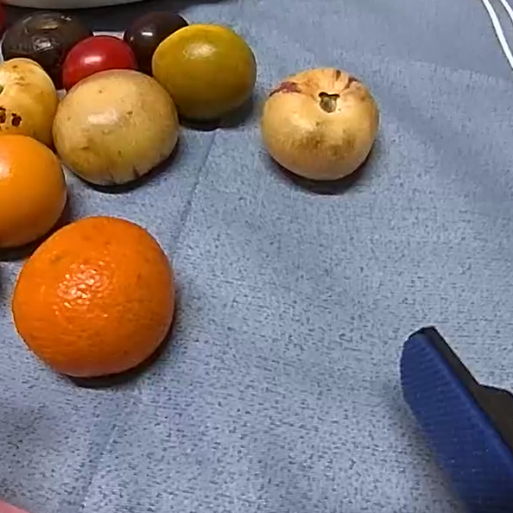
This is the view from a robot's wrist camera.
Am I right that the small orange at pixel (x=95, y=292) is wider than 9 cm? Yes or no?

No

To grasp the tan fruit at pixel (x=320, y=117), what opening width is needed? Report lengths in cm.

3.9 cm, roughly.

Where along the depth axis is the tan fruit at pixel (x=320, y=117), counting from the camera? Report lengths in cm.

Around 16.9 cm.

Between the small orange at pixel (x=95, y=292) and the tan fruit at pixel (x=320, y=117), what's the distance? Report lengths in cm.

roughly 9.3 cm

